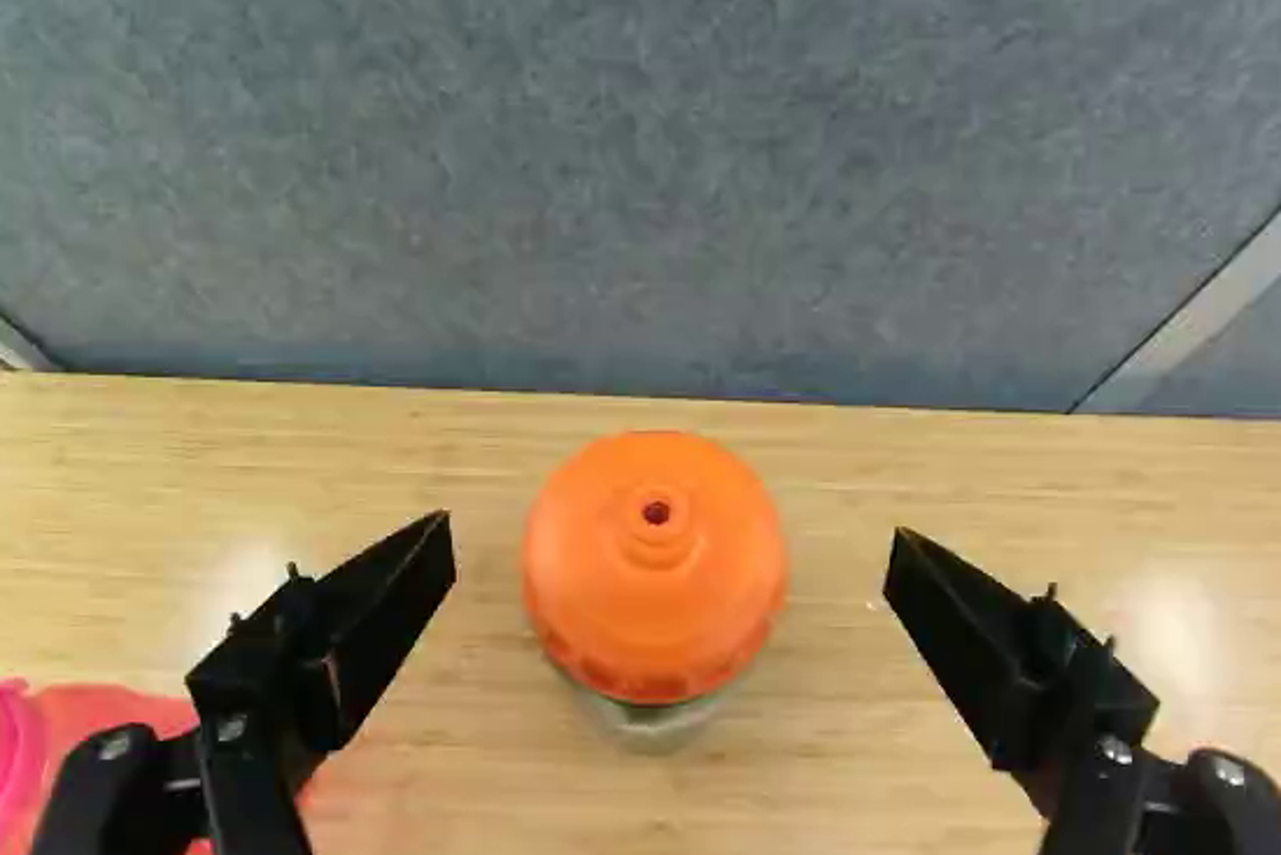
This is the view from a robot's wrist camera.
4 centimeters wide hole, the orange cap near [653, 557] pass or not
no
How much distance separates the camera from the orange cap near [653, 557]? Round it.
5 inches, roughly.
